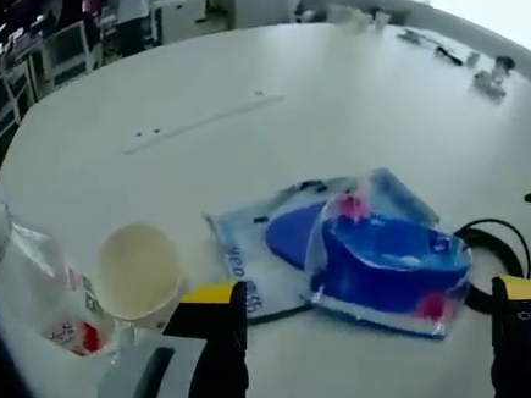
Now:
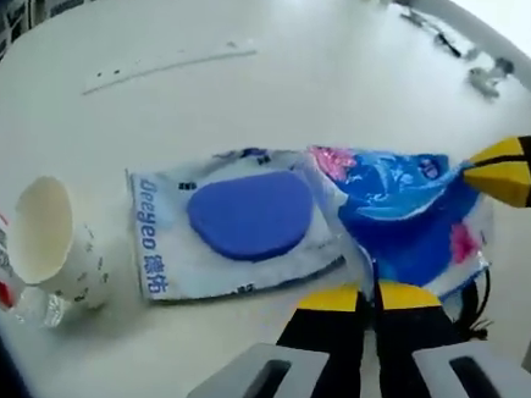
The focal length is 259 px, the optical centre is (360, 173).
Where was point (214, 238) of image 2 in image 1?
[296, 258]
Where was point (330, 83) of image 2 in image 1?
[356, 114]
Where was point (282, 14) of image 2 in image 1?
[293, 57]
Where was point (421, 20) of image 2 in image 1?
[418, 36]
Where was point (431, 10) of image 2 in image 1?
[425, 24]
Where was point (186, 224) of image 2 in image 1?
[267, 251]
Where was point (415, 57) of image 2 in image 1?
[422, 75]
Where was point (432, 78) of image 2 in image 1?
[442, 92]
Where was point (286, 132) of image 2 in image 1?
[332, 163]
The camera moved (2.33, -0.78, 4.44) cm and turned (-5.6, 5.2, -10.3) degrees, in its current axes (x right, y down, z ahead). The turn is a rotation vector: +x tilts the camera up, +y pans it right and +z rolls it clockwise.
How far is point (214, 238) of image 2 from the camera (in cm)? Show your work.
In image 1: (296, 258)
Lens distortion: too large to triangulate
Depth ≈ 16.4 cm
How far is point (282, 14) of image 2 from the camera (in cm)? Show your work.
In image 1: (293, 57)
Lens distortion: too large to triangulate
Depth ≈ 51.5 cm
